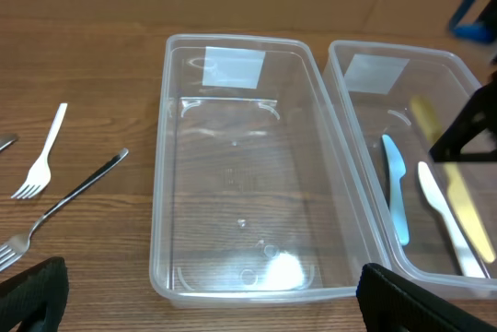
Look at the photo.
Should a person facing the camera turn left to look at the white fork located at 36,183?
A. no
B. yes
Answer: A
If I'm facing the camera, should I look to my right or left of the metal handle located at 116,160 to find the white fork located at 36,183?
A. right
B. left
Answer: A
